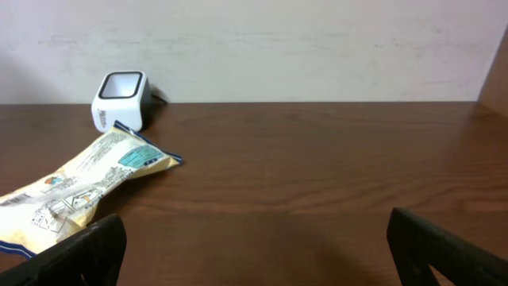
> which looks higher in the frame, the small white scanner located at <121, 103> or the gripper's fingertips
the small white scanner located at <121, 103>
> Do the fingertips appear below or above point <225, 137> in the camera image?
below
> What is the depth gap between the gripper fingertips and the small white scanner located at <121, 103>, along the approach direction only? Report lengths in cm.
37.4
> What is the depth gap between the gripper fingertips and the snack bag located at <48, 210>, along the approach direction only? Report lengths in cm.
14.2
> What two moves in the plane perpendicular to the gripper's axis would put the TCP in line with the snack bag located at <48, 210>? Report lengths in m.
0.216 left and 0.106 down
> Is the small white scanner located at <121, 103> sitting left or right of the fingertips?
left
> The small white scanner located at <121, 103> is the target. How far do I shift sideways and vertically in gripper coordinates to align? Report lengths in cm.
23.7 left and 5.7 down
